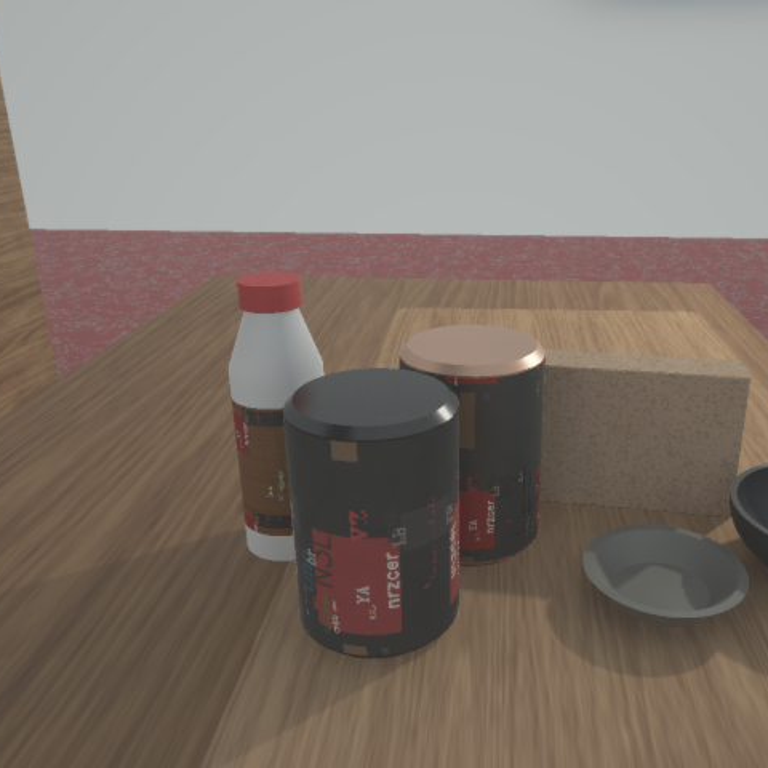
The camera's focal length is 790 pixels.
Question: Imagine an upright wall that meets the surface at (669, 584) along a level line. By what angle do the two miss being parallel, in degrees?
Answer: 90 degrees

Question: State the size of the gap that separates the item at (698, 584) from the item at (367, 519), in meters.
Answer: 0.060 m

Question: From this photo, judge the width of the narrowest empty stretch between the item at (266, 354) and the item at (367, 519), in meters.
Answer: 0.025 m

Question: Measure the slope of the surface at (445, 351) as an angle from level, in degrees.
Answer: 0 degrees

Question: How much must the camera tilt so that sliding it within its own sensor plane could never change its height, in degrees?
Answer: 69 degrees

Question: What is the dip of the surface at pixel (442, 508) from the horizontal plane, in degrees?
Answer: 90 degrees

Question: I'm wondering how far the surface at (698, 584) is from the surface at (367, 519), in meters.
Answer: 0.175 m

